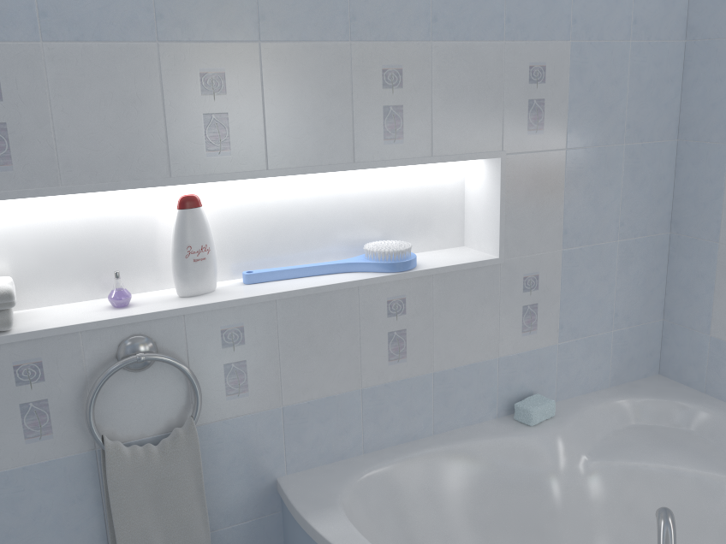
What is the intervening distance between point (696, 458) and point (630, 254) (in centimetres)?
72

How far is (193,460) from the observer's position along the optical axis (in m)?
2.02

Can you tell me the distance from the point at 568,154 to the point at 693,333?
84cm

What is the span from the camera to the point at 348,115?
2.07 metres

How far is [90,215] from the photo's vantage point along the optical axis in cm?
202

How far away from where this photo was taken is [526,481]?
93.6 inches

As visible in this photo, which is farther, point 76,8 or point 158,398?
point 158,398

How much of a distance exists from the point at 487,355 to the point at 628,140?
87 centimetres

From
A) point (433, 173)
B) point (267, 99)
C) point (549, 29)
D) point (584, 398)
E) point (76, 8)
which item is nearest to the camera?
point (76, 8)

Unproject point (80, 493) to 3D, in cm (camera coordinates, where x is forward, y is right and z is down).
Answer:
(197, -73, 57)

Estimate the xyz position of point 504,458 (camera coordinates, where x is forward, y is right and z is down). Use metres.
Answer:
(2.40, 0.45, 0.59)

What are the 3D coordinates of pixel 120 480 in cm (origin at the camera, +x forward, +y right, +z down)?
(193, -62, 53)

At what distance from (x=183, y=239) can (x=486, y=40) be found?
41.0 inches

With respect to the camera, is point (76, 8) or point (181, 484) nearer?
point (76, 8)

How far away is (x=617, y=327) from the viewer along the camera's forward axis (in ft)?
8.92

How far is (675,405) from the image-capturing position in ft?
8.68

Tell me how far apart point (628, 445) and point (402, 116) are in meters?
1.34

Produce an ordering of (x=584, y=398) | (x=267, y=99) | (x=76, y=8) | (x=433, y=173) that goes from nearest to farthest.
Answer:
(x=76, y=8)
(x=267, y=99)
(x=433, y=173)
(x=584, y=398)

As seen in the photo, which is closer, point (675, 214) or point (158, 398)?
point (158, 398)

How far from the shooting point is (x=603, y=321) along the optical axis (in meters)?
2.68

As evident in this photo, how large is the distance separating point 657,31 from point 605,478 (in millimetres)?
1479

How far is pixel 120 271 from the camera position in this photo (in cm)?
208

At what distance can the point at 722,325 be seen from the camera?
2.58 metres
